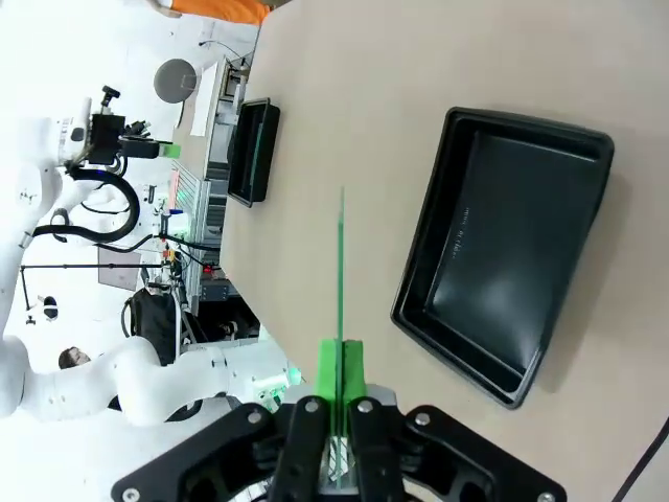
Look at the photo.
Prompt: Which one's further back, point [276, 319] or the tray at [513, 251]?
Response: point [276, 319]

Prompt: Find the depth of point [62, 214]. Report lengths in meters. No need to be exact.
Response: 1.44m

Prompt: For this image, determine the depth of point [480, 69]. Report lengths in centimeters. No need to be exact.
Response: 28cm

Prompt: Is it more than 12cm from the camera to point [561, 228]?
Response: yes

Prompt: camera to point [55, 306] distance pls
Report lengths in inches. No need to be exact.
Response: 78in

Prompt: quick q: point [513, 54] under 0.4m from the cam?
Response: yes

